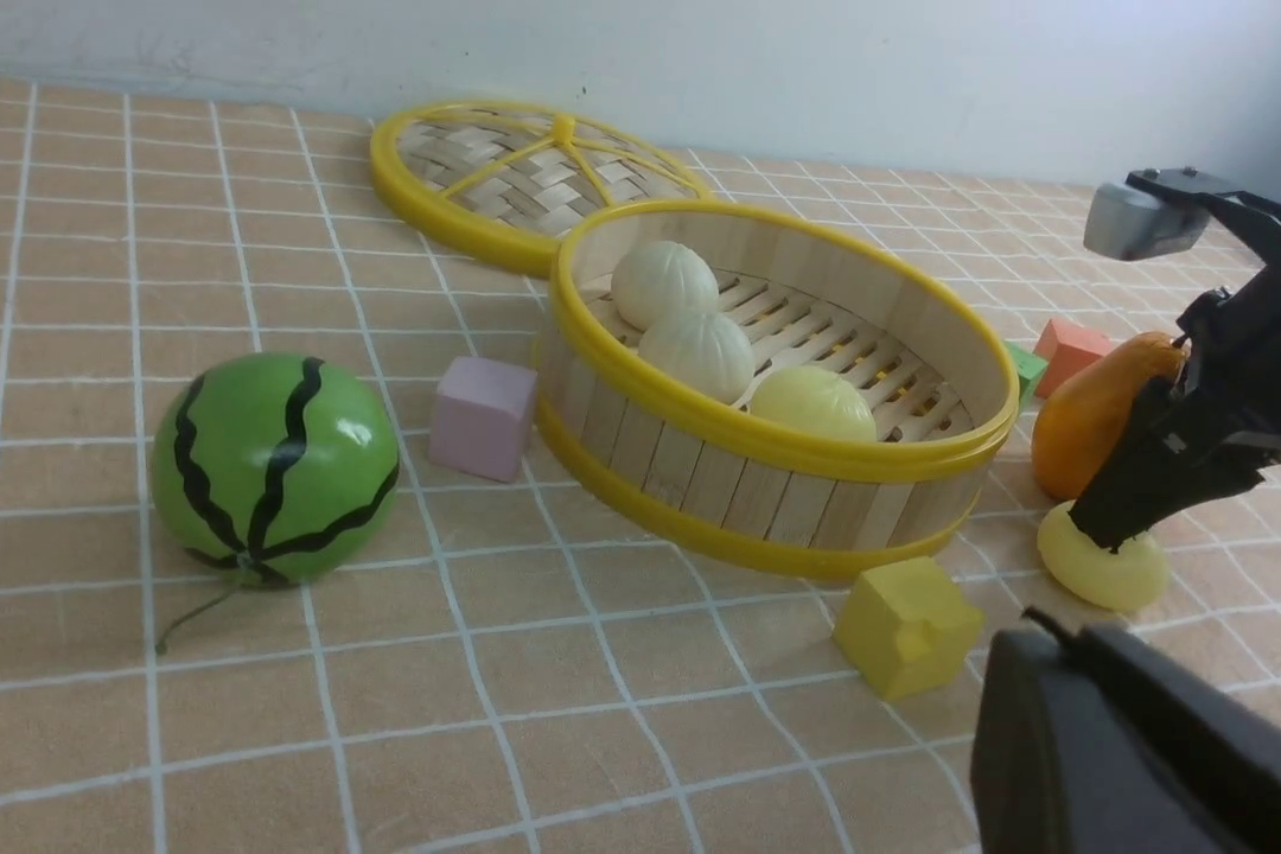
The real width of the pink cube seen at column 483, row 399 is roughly 3.9 cm.
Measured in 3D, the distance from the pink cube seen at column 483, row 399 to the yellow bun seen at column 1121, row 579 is 27.5 cm.
